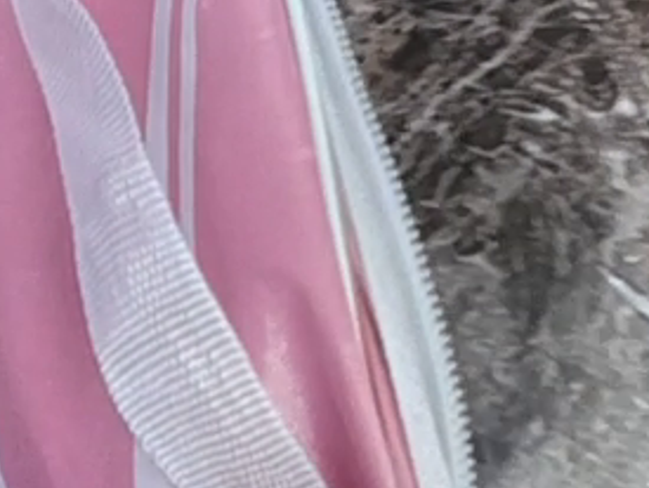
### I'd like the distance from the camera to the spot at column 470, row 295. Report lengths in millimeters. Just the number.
176

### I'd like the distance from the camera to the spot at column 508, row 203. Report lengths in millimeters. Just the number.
179

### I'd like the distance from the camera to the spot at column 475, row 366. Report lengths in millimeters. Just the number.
173

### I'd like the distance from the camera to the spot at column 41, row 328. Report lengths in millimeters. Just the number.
174

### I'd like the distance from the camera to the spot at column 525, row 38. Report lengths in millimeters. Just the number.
187

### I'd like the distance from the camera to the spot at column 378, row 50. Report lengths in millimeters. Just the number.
186

